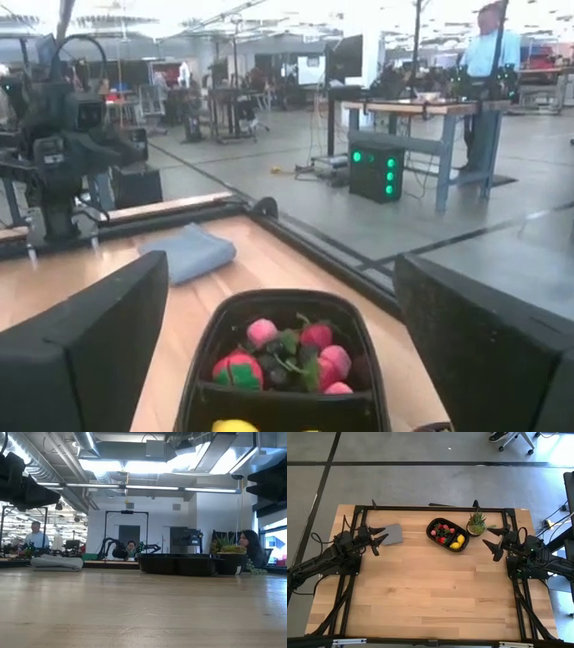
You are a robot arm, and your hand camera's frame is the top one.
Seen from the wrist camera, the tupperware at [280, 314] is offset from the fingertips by 31mm to the right.
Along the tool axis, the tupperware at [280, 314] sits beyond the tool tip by 273mm.
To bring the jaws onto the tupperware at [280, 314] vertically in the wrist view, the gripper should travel 200mm down.
